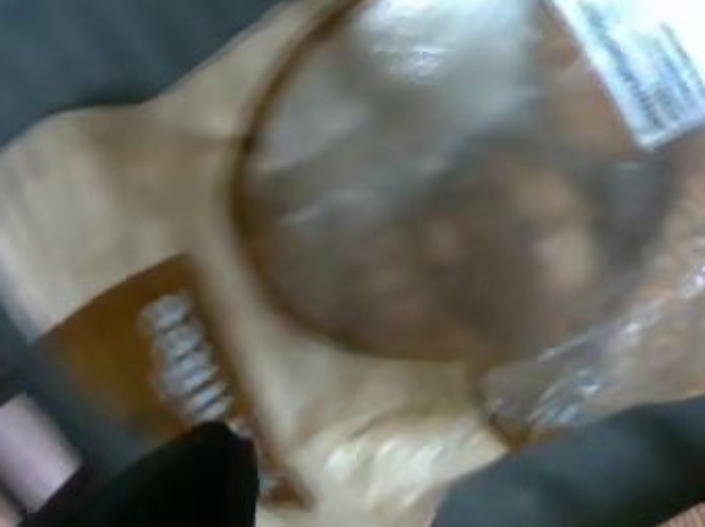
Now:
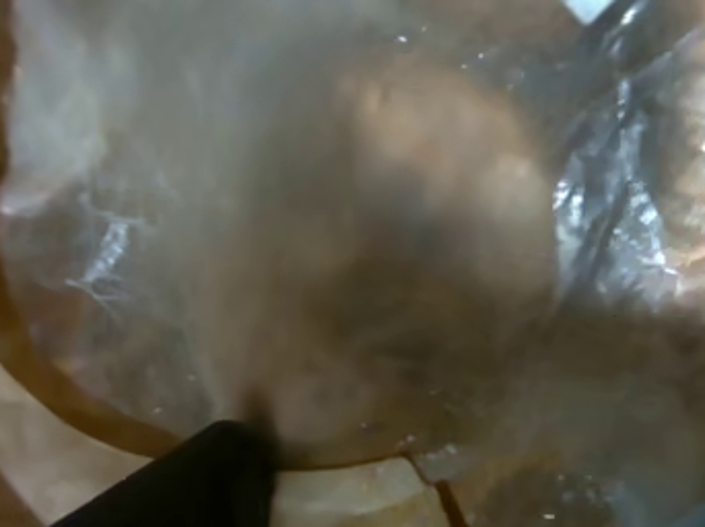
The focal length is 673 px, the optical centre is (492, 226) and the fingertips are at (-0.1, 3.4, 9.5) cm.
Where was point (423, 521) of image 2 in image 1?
[465, 400]
